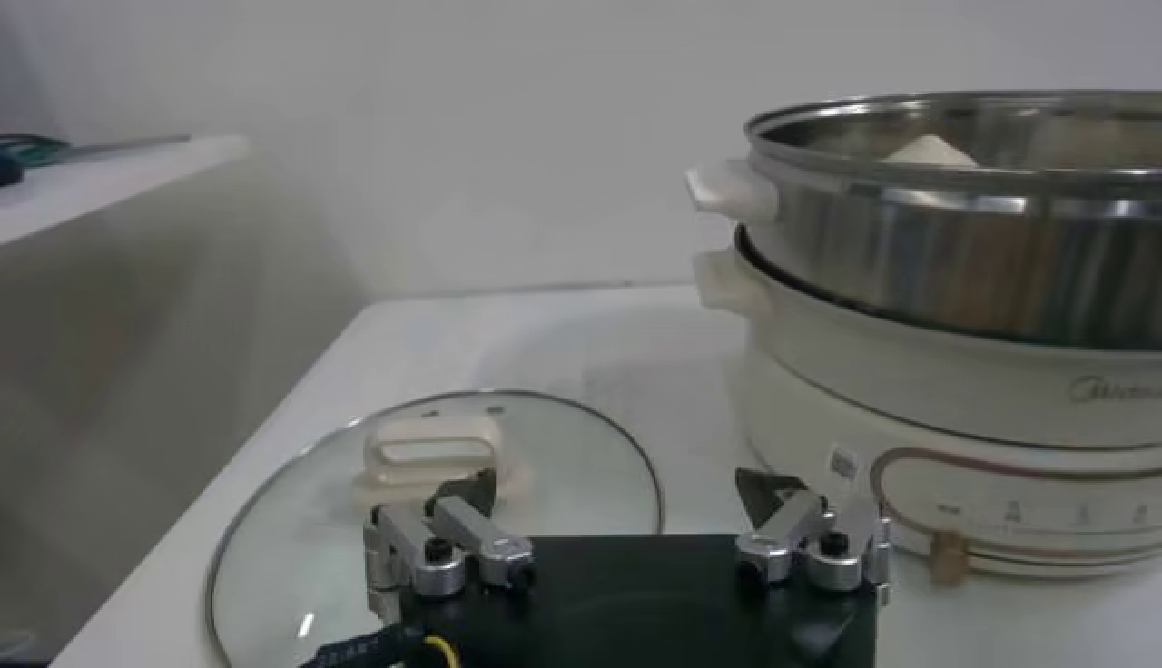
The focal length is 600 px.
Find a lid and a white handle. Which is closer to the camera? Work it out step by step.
Lid: at (578, 487), depth ≈ 41.2 cm
White handle: at (732, 191), depth ≈ 33.5 cm
Compare the depths: 33.5 < 41.2
Closer: white handle
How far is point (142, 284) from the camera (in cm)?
74.6
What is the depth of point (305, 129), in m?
0.659
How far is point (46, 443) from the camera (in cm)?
86.0
